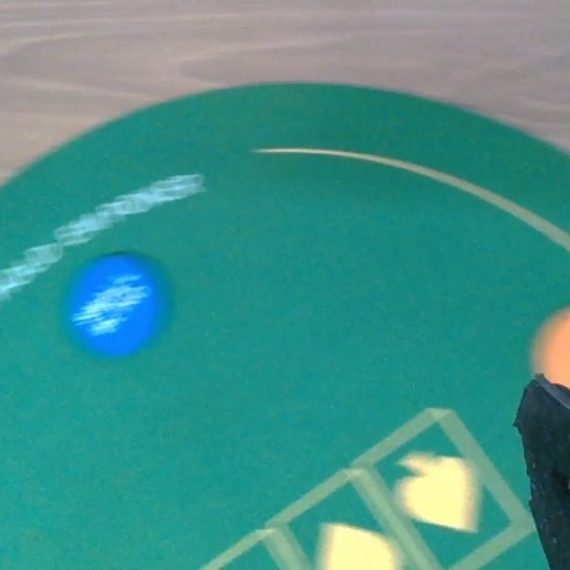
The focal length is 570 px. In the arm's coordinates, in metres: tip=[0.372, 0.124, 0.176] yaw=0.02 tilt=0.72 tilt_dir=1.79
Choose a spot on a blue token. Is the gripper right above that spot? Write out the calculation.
Blue token: at (119, 298)
Spot straight below the gripper: (315, 387)
Offset right in the image ≈ -0.093 m
Offset up in the image ≈ 0.042 m
Image right, in the arm's axes = (cos(yaw), sin(yaw)) = (cos(0.02), sin(0.02)) = (1.000, 0.020)
Image up, in the arm's axes = (-sin(yaw), cos(yaw)) = (-0.020, 1.000)
Move = offset right × image right + offset up × image up = -0.093 × (1.000, 0.020) + 0.042 × (-0.020, 1.000) = (-0.094, 0.040) m
Goal = tip + move = (0.372, 0.124) + (-0.094, 0.040) = (0.278, 0.164) m
Length of the move = √((-0.094)² + 0.040²) = 0.102 m
Lined up (within 0.02 m)? 0.102 ≥ 0.02, so no
